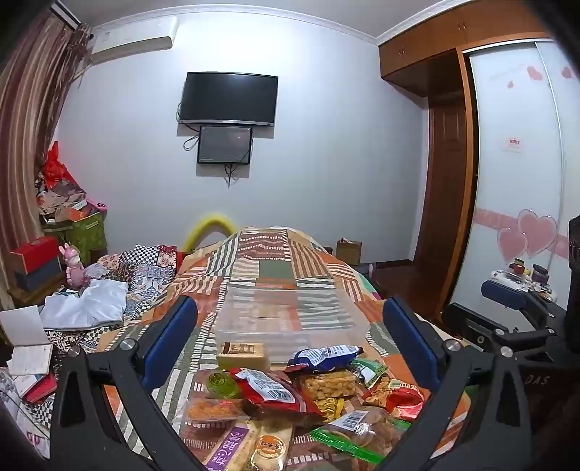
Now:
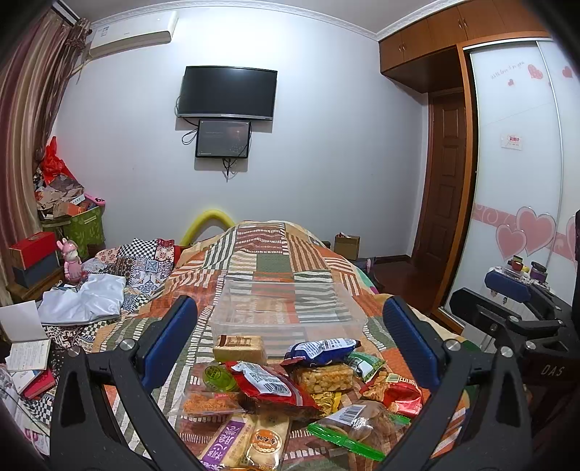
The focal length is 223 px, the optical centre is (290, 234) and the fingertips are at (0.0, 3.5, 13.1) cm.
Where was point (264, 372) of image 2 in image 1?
[268, 379]
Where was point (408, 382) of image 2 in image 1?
[410, 388]
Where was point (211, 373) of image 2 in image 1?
[214, 380]
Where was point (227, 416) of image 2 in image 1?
[231, 422]
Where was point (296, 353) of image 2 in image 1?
[299, 360]
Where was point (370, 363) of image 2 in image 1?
[372, 369]
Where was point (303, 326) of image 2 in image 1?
[306, 333]
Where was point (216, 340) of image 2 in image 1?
[220, 347]
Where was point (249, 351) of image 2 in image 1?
[252, 358]
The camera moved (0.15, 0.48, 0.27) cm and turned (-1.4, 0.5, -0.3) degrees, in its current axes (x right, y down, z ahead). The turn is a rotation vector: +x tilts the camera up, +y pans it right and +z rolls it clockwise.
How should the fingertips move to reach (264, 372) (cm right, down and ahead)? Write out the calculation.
In image 1: (268, 379)
Lens distortion: too large to triangulate
Estimated depth ≈ 22.9 cm
Right of the camera ≈ -3.1 cm
Down from the camera ≈ 16.6 cm
From the fingertips = (right, down, depth) - fingertips = (-3.1, 16.6, 22.9) - (0.0, 3.5, 13.1) = (-3.1, 13.1, 9.8) cm
Between the fingers? no
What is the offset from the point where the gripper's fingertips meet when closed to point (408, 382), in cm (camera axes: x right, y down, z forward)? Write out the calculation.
In image 1: (410, 388)
Lens distortion: too large to triangulate
Estimated depth ≈ 22.1 cm
Right of the camera ≈ 16.0 cm
Down from the camera ≈ 20.2 cm
From the fingertips = (right, down, depth) - fingertips = (16.0, 20.2, 22.1) - (0.0, 3.5, 13.1) = (16.0, 16.7, 9.0) cm
Between the fingers? no
